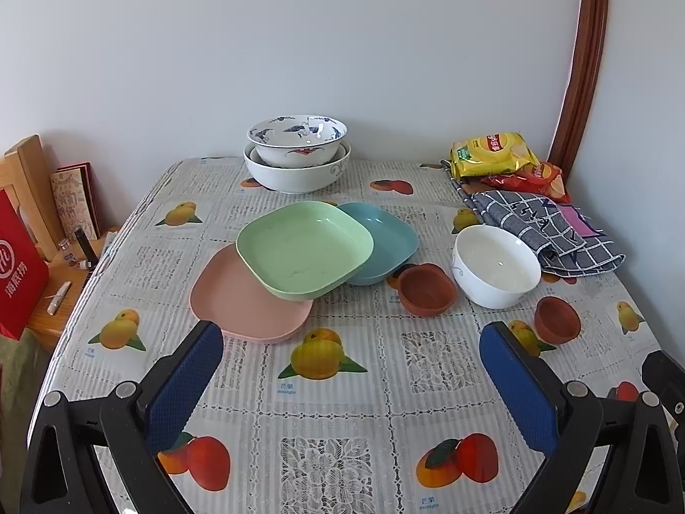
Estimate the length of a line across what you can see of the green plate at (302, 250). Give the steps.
True size: about 13.5 cm
Edge pixels: (257, 278), (350, 216)
Size in pixels = sqrt((350 - 257)^2 + (278 - 216)^2) = 112 px
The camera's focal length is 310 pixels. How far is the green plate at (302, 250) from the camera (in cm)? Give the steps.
Depth = focal length * true size / size in pixels = 310 * 13.5 / 112 = 37.4 cm
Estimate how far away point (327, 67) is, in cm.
55.8
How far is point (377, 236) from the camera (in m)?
0.45
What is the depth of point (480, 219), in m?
0.50
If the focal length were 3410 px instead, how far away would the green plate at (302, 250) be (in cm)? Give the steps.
Depth = focal length * true size / size in pixels = 3410 * 13.5 / 112 = 411.0 cm
